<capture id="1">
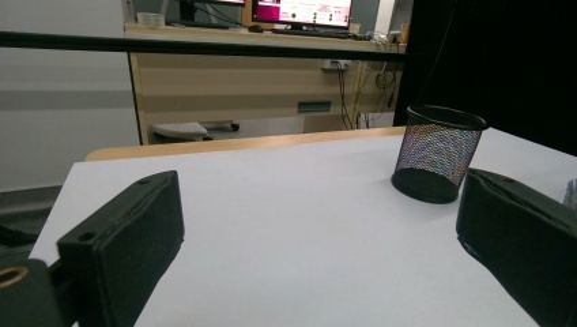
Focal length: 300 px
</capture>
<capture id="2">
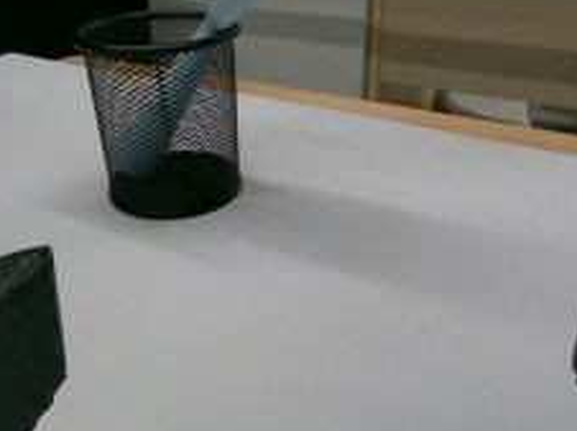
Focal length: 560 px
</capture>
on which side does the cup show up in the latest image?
Left
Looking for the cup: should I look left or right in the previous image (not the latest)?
Right
